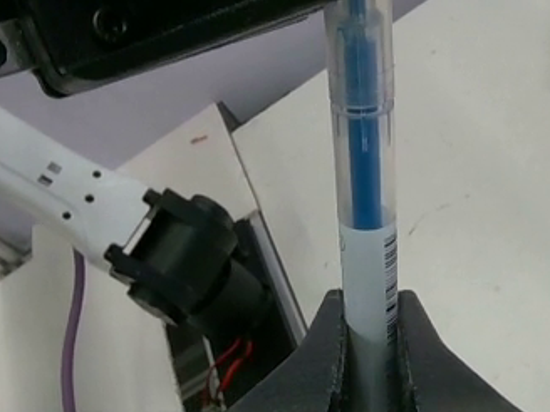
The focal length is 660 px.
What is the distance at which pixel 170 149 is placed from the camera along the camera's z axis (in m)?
0.786

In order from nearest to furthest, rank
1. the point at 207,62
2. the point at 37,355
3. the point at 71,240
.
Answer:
1. the point at 71,240
2. the point at 37,355
3. the point at 207,62

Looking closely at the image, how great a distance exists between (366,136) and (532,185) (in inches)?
17.73

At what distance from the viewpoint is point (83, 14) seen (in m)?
0.114

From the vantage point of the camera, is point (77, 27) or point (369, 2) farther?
point (77, 27)

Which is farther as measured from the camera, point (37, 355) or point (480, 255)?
point (37, 355)

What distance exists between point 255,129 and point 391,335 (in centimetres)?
63.6

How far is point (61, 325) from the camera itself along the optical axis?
2.355ft

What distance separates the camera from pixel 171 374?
600 millimetres

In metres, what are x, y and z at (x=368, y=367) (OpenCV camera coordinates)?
(0.017, 0.029, 0.119)

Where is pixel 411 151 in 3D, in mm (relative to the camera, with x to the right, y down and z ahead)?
(126, -50, 599)

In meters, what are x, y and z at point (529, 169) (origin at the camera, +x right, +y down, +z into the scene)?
(0.207, -0.030, 0.517)

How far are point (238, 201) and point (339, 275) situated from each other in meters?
0.159

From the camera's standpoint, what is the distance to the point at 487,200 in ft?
1.716

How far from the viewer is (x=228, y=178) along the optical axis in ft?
2.316

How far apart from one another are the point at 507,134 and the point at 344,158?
0.487 meters

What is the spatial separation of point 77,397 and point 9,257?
24.0cm

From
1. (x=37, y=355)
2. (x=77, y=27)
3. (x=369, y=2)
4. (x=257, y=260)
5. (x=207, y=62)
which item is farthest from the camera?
(x=207, y=62)

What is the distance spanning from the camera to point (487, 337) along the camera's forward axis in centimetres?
45.7

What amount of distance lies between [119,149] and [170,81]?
0.339 feet

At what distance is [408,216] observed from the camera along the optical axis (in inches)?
21.97

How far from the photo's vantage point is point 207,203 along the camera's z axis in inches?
19.94

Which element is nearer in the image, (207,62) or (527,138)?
(527,138)
